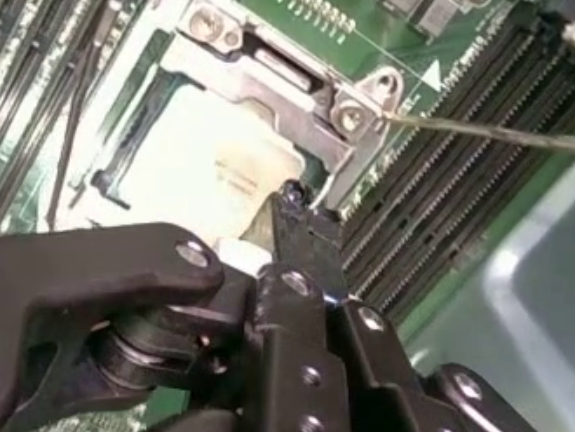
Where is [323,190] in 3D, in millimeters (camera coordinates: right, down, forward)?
(10, -7, 203)

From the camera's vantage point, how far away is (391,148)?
0.205 metres

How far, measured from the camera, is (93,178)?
19.3 cm

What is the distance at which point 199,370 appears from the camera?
111 millimetres

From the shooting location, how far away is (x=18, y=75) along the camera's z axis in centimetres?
18.0

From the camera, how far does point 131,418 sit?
0.783ft

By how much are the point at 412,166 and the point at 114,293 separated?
0.424 ft

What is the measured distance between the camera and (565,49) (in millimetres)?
193

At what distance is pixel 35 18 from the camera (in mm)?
175

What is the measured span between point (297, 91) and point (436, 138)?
0.044 metres

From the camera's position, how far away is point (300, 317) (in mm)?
112

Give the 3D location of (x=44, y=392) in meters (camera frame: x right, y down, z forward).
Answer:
(-0.034, 0.025, 0.093)

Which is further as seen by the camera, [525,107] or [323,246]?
[525,107]

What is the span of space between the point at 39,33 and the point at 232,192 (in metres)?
0.066

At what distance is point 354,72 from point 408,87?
16mm

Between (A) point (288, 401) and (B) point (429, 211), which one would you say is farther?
(B) point (429, 211)

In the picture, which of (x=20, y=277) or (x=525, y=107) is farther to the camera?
(x=525, y=107)
